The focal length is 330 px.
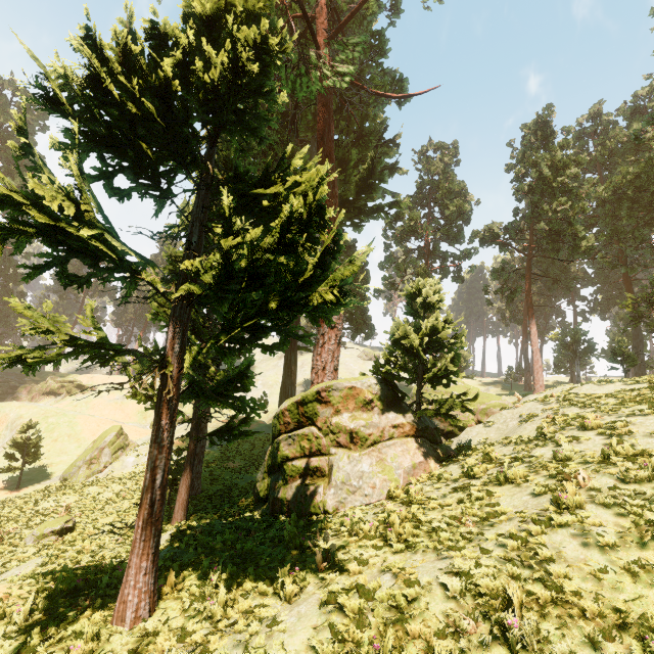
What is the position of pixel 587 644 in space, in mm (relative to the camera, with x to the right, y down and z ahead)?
(3389, 4135, 4262)

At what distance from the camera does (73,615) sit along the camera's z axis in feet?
23.5

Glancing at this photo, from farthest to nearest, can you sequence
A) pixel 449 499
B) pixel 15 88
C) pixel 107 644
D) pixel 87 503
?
pixel 15 88
pixel 87 503
pixel 449 499
pixel 107 644

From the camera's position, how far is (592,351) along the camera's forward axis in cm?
4025

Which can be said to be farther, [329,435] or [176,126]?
[329,435]

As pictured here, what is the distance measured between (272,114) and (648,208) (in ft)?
136

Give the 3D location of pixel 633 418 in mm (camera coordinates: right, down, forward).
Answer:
(9330, 2788, 9969)

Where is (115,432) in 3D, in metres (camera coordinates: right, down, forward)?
(-20.67, 10.36, 32.03)

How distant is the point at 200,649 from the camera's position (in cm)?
533

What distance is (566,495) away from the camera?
6.84 m

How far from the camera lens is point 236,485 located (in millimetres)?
24688

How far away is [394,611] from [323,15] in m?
32.3

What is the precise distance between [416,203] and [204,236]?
1794 inches

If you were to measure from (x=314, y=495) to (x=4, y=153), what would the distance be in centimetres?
7094

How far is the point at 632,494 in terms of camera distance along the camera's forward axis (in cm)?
645

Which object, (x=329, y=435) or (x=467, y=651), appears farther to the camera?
(x=329, y=435)

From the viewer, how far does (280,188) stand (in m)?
8.03

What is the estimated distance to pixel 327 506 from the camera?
39.4 ft

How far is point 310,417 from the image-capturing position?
47.7 feet

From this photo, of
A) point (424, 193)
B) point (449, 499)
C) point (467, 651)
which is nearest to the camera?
point (467, 651)

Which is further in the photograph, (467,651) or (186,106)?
(186,106)

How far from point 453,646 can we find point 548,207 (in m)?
36.7

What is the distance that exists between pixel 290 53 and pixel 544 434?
15.0 m
